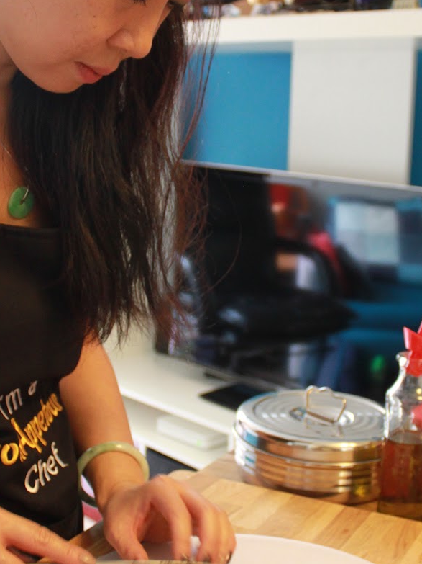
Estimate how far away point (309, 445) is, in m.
1.136
